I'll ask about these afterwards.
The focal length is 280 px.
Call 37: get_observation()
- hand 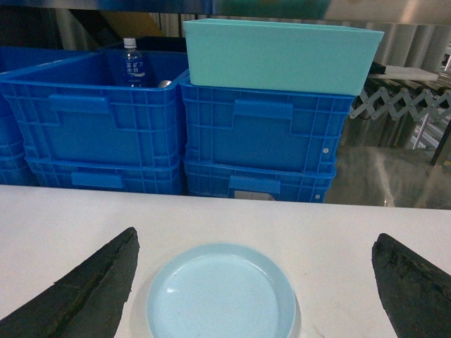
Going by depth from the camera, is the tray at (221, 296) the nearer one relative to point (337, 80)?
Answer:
Yes
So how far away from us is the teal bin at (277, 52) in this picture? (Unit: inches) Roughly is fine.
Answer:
18
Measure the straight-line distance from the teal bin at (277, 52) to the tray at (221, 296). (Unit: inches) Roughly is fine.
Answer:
15
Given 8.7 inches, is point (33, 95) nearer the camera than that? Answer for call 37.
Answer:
No
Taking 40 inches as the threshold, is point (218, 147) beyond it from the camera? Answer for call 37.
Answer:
No
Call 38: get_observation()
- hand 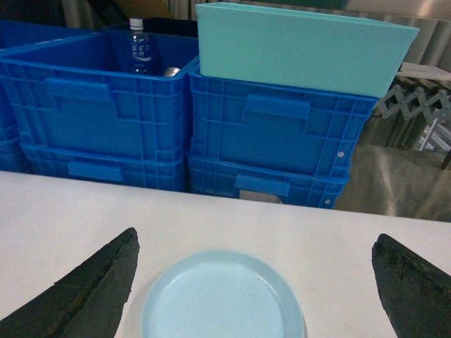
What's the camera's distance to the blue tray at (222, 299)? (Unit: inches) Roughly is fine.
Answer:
14
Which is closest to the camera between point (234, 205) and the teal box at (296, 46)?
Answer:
teal box at (296, 46)
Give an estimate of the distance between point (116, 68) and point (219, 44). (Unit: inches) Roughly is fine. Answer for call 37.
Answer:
21
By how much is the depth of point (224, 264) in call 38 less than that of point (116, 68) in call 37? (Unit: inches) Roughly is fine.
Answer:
18
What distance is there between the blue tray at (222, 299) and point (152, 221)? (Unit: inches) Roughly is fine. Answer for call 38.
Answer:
7
